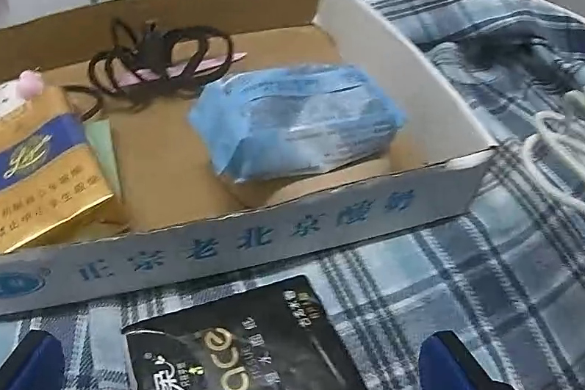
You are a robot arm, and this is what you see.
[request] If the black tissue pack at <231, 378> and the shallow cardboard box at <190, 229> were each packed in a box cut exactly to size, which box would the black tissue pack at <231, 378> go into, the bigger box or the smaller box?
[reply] The smaller box
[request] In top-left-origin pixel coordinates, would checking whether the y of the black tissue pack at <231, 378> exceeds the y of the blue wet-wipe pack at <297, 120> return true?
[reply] Yes
